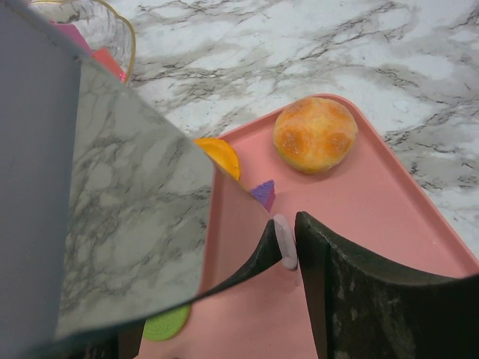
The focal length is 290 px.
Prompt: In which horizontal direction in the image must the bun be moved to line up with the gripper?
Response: Left.

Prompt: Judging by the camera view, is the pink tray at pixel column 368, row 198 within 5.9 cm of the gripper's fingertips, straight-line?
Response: No.

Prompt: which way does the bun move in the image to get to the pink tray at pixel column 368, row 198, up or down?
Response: Down.

